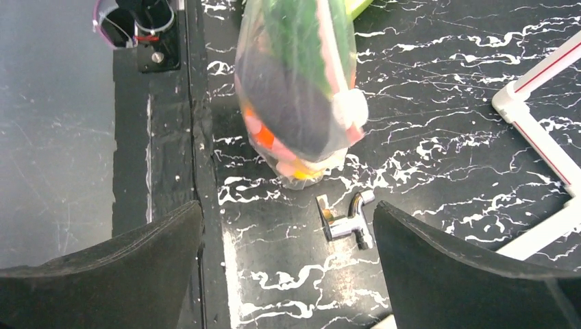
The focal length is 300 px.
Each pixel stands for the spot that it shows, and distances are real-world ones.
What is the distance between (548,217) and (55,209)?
28.34 inches

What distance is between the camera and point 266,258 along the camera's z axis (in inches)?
16.19

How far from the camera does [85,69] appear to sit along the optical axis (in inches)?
19.54

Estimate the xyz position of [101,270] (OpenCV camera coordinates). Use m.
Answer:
(-0.044, 0.024, 0.069)

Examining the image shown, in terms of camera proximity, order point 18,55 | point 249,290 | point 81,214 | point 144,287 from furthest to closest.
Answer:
point 18,55
point 81,214
point 249,290
point 144,287

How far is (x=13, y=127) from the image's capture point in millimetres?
465

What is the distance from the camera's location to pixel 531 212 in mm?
431

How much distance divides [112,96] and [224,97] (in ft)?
0.605

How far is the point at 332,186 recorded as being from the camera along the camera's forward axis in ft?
1.448

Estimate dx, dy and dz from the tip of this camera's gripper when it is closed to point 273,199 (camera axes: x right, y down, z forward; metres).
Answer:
(-0.023, 0.027, 0.286)

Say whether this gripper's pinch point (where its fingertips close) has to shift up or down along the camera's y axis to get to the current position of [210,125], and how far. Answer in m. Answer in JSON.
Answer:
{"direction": "up", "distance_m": 0.086}

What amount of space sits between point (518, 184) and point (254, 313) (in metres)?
0.430

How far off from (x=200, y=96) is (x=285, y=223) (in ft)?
0.817

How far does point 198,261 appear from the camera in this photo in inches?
16.23

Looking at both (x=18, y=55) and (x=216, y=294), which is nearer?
(x=216, y=294)

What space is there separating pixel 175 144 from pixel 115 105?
0.123 meters

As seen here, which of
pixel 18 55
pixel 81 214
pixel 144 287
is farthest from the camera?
pixel 18 55

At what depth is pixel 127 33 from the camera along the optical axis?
0.518 m

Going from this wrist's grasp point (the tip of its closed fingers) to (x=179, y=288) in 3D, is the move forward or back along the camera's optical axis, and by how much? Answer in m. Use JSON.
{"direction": "back", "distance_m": 0.034}

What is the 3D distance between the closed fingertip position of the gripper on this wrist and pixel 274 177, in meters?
0.296

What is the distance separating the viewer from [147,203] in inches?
16.98

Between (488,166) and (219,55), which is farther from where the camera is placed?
(219,55)

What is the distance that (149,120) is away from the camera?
1.540 ft

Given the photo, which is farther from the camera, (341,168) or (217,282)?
(341,168)

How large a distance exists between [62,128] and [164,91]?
168 millimetres

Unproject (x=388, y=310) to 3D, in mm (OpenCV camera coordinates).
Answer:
(130, 190, 393)

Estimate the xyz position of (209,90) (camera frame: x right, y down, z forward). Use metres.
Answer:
(-0.135, -0.126, 0.489)
